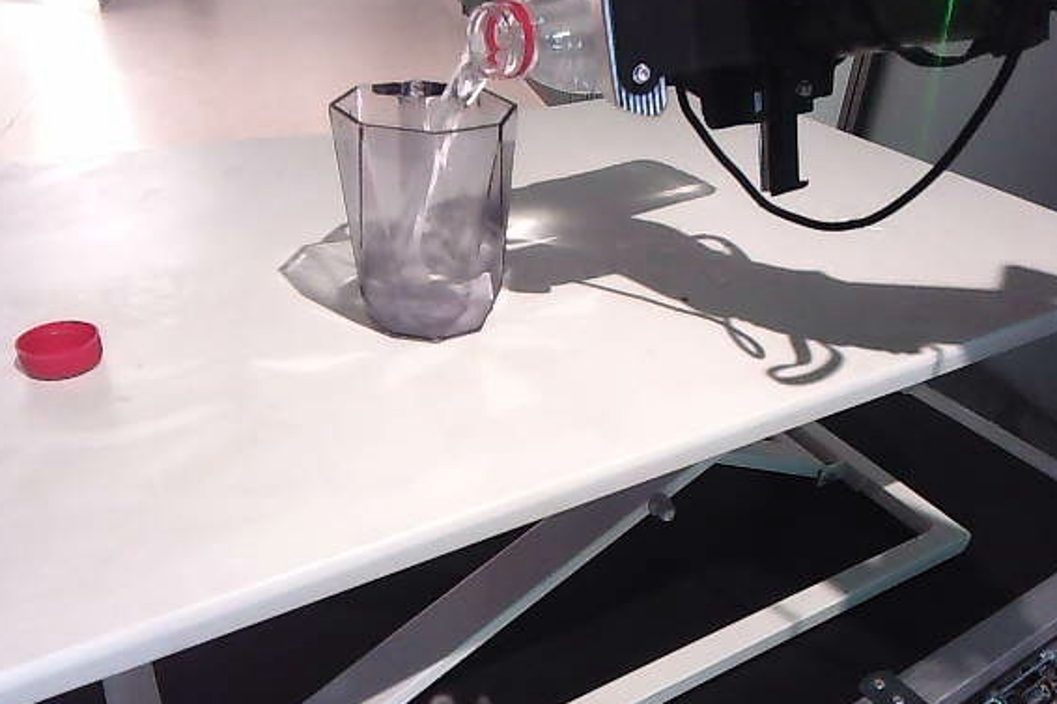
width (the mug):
7.2 cm.
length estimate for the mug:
12.0 cm.
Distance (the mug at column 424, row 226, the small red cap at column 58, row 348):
16.3 cm.
